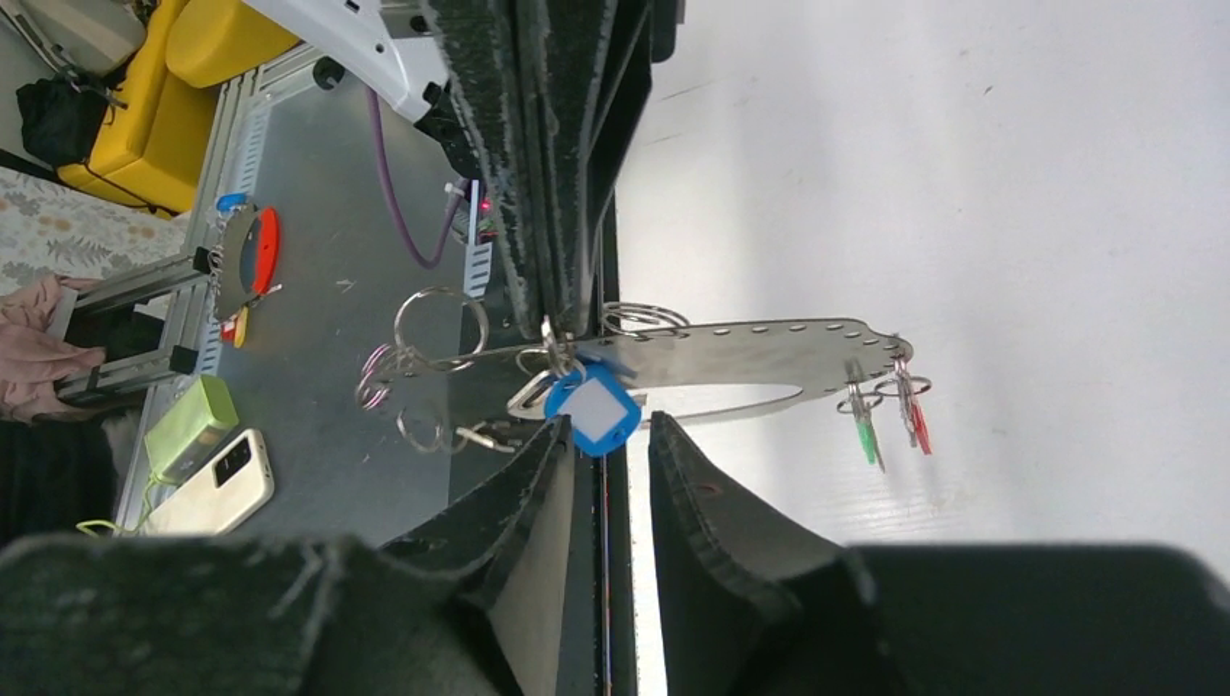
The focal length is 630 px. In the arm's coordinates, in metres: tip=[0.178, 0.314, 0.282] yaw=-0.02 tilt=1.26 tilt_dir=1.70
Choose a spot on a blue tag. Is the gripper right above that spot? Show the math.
Blue tag: at (586, 398)
Spot straight below the gripper: (631, 438)
Offset right in the picture: about -0.008 m
Offset up in the picture: about 0.010 m
Picture right, in the arm's axes = (cos(yaw), sin(yaw)) = (cos(-0.02), sin(-0.02)) = (1.000, -0.020)
Picture up, in the arm's axes = (-sin(yaw), cos(yaw)) = (0.020, 1.000)
Move = offset right * picture right + offset up * picture up = -0.008 * (1.000, -0.020) + 0.010 * (0.020, 1.000) = (-0.008, 0.010) m
New position = tip + move = (0.178, 0.314) + (-0.008, 0.010) = (0.170, 0.324) m
Length of the move = sqrt((-0.008)^2 + 0.010^2) = 0.013 m
Lined up (within 0.02 m)? 0.013 < 0.02, so yes
